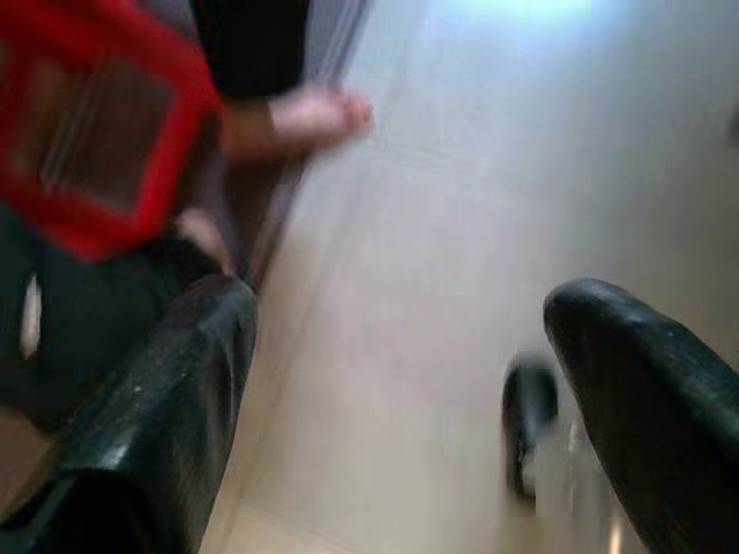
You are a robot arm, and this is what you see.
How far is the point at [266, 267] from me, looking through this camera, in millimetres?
That's 728 mm.
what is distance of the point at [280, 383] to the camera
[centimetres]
70.3 cm, roughly.
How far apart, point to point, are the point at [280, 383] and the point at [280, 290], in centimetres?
Roughly 14.1 cm in a straight line.
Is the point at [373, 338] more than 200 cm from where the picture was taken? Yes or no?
no
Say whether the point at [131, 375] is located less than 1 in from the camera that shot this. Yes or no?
no
